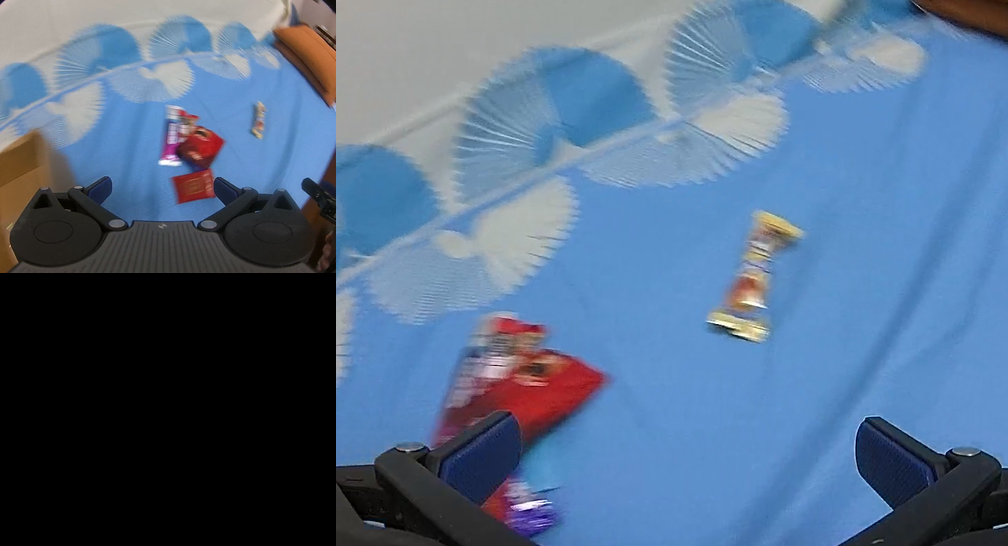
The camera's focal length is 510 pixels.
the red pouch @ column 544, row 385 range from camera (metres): 0.379
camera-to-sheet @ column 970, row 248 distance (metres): 0.370
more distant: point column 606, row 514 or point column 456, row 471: point column 606, row 514
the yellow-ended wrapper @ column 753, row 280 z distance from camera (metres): 0.404
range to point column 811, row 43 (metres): 0.718
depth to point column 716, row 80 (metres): 0.686
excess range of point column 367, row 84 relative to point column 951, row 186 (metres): 0.092
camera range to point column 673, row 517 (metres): 0.287
